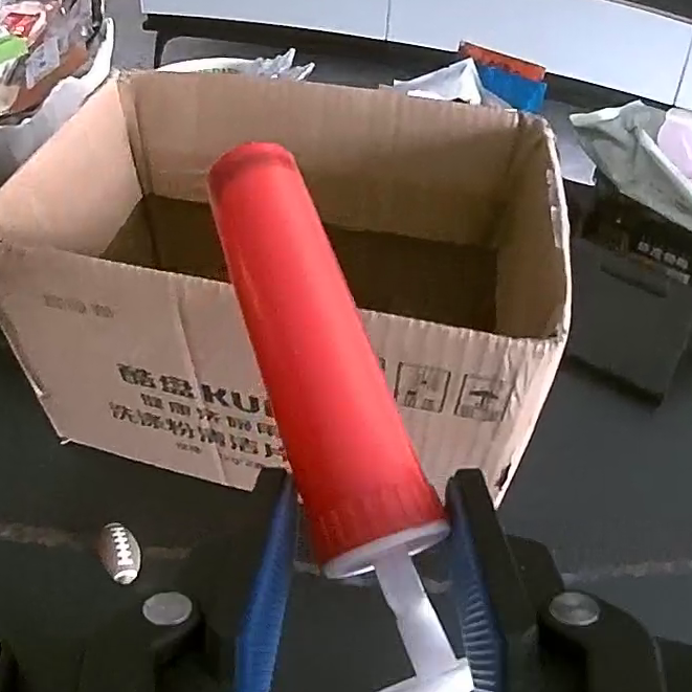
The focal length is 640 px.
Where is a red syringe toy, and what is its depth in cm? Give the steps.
Location: (319, 364)
Edge pixels: (284, 441), (397, 407)
Apparent size = √((397 − 284)² + (441 − 407)²) = 118 px
Physical size ≈ 2.2 cm
Distance = focal length × physical size ÷ apparent size = 640 × 2.2 ÷ 118 = 11.9 cm
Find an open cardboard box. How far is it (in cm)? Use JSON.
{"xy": [161, 356], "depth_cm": 24.0}
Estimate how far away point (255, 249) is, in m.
0.137
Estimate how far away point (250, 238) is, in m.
0.138
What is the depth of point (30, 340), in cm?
25.7
